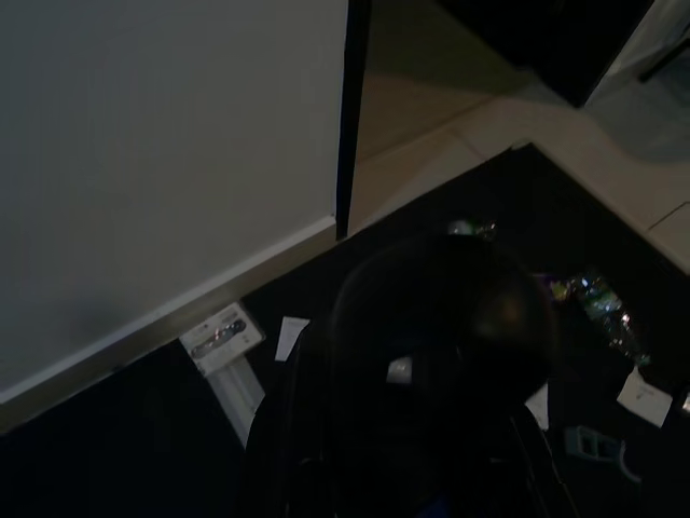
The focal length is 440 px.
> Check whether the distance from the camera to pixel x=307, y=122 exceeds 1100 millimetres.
No.
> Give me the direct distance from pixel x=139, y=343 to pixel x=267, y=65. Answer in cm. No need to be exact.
48 centimetres.
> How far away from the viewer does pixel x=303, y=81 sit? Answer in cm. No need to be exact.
49 centimetres.
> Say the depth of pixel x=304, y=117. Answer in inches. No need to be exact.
21 inches.
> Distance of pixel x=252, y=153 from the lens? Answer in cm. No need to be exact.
53 centimetres.
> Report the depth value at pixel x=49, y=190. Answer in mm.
404 millimetres.
